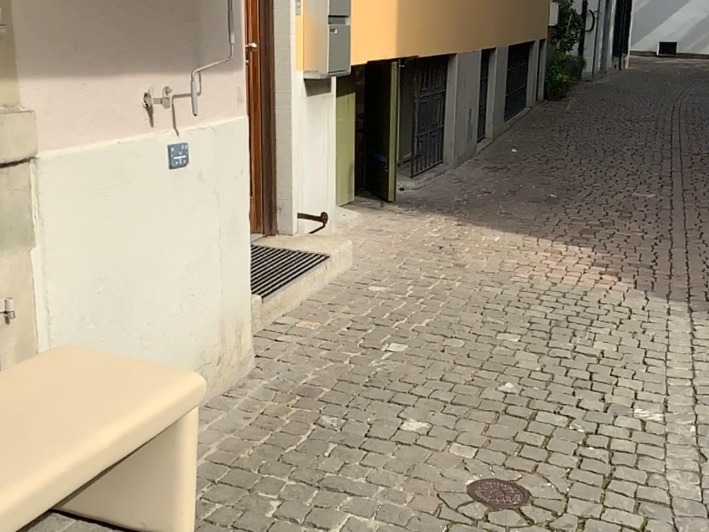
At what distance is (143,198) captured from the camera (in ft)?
10.6

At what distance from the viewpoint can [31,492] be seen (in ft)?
6.60

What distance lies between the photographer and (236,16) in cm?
374

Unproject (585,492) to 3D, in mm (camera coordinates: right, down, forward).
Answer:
(714, 702, 3216)

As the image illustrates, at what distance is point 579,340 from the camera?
4690mm

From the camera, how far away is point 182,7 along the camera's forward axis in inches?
133

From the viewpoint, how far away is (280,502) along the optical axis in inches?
118

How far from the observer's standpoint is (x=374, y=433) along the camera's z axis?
354cm

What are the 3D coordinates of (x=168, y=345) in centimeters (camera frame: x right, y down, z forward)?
(-63, 27, 348)

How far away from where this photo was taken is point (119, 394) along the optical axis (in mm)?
2471

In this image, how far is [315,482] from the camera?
3150 mm
